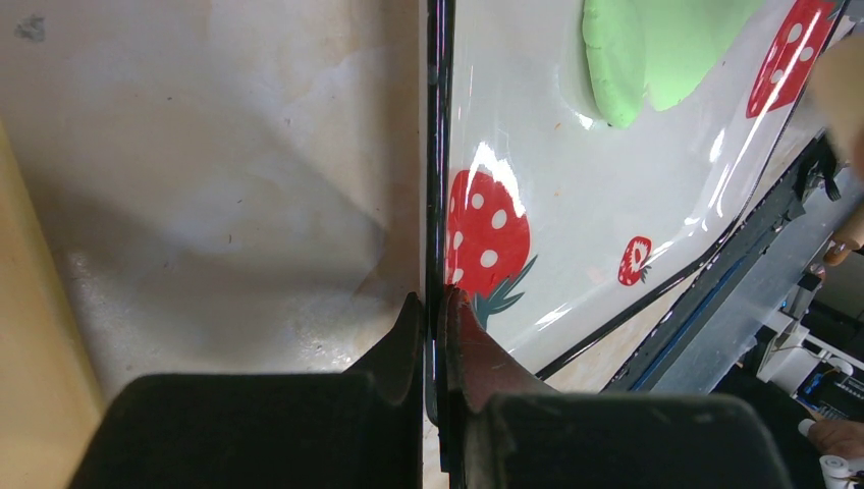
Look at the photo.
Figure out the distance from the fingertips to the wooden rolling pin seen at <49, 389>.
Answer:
10.1 cm in a straight line.
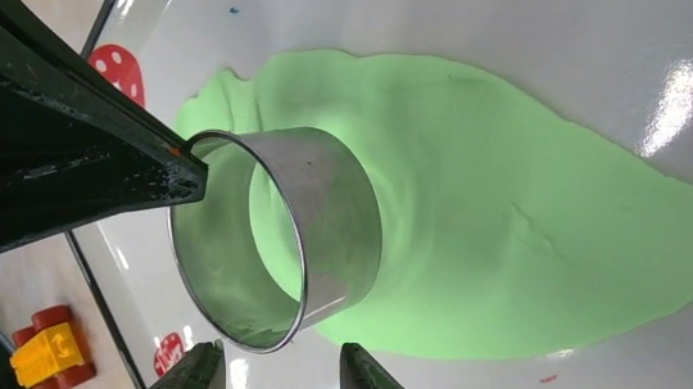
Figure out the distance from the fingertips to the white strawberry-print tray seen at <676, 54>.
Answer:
11.9 cm in a straight line.
